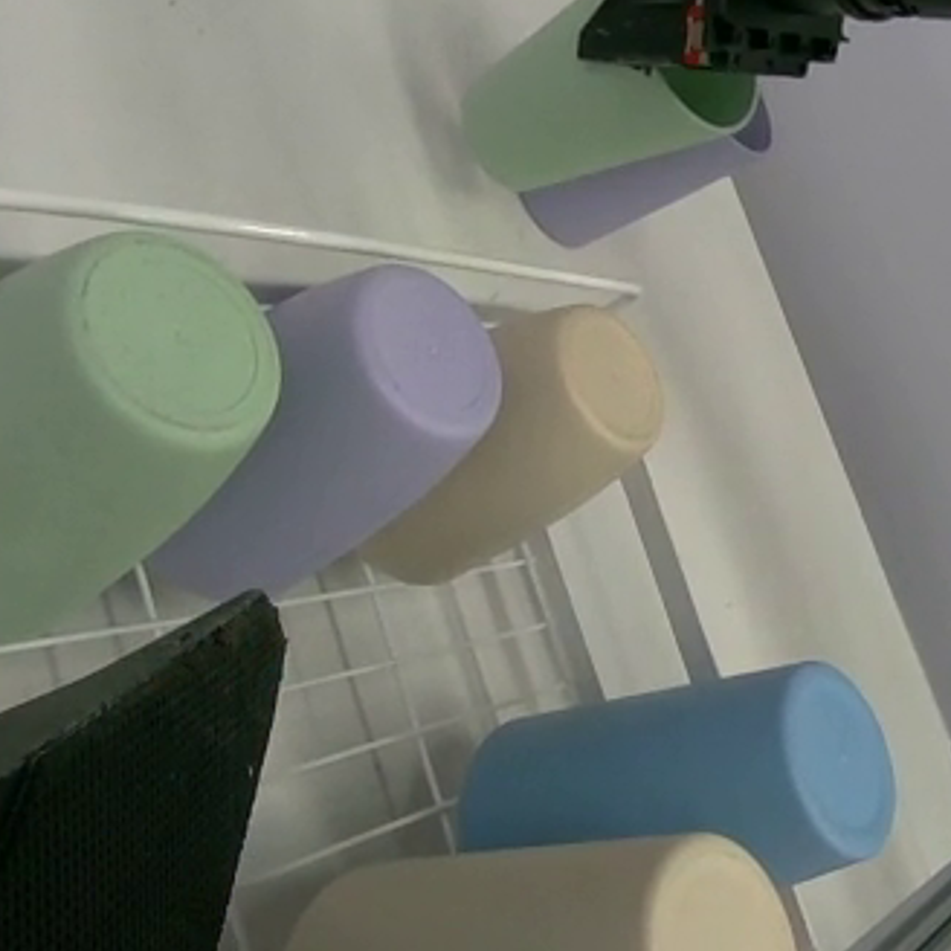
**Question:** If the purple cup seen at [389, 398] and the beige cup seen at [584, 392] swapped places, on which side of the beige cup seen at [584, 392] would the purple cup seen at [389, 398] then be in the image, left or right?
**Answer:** right

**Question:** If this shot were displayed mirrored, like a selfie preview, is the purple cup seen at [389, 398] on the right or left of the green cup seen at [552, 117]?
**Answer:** right

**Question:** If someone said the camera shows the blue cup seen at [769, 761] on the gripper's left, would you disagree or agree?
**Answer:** disagree

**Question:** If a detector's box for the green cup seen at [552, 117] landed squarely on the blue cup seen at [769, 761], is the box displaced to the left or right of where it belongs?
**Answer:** right

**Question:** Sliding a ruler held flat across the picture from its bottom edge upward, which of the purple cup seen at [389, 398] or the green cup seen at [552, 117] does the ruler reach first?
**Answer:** the purple cup

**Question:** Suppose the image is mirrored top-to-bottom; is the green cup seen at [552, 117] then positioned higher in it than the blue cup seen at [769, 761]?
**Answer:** no

